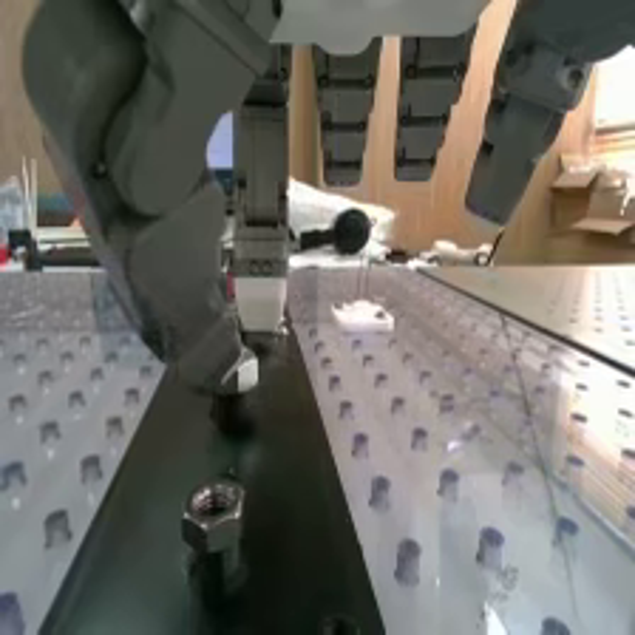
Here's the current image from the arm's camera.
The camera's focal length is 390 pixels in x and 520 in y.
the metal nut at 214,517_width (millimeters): 13
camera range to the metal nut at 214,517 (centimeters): 8.3
